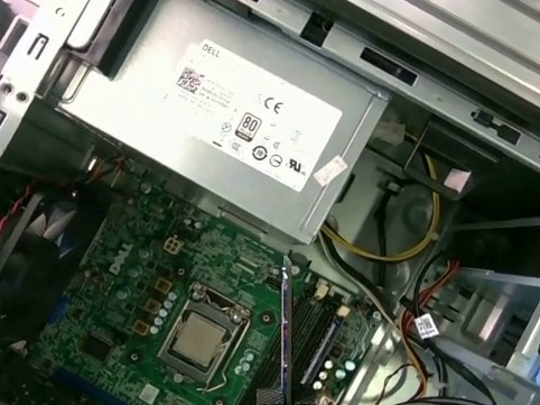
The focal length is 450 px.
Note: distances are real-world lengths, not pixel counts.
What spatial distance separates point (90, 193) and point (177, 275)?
9.9 cm

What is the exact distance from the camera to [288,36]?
0.692 ft

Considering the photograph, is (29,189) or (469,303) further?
(469,303)

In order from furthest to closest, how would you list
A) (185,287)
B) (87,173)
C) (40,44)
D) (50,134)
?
(185,287)
(87,173)
(50,134)
(40,44)

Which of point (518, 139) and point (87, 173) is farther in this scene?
point (87, 173)

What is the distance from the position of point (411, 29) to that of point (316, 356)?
229mm

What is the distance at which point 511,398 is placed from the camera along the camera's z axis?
0.973ft

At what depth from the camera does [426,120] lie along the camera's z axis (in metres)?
0.218

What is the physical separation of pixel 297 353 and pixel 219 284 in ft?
0.259

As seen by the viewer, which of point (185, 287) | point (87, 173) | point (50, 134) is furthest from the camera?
point (185, 287)

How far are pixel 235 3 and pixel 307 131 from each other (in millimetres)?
66

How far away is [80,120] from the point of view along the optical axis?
0.699ft

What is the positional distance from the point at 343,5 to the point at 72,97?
128 millimetres

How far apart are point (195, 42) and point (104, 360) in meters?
0.247

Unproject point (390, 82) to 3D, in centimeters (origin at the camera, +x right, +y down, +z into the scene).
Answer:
(5.3, -5.3, 20.2)

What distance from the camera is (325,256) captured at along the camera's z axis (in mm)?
350

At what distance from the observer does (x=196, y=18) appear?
0.694 feet

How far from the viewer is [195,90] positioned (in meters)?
0.209

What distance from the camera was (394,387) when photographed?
1.139ft

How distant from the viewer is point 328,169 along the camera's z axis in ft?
0.677

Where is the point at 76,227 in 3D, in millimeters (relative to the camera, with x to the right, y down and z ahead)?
(-118, 15, 268)

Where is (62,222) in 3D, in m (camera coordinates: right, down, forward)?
(-0.119, 0.012, 0.251)

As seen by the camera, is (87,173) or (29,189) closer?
(29,189)
